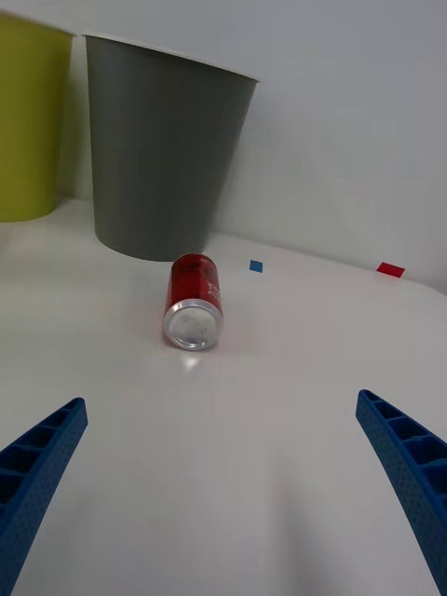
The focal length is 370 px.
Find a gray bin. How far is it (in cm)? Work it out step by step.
Location: (162, 145)
Edges: (117, 249), (172, 55)
Apparent span = √((172 - 117)² + (249 - 55)²) = 202 px
Real span ≈ 23.2 cm
Distance from the camera = focal length · real span / apparent span = 370 · 23.2 / 202 = 42.5 cm
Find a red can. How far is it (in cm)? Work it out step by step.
Location: (193, 311)
Edges: (167, 302), (220, 302)
Apparent span = 220 - 167 = 53 px
Real span ≈ 4.7 cm
Distance from the camera = focal length · real span / apparent span = 370 · 4.7 / 53 = 32.8 cm
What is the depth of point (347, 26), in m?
0.473
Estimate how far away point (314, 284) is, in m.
0.530
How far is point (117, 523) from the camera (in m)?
0.192
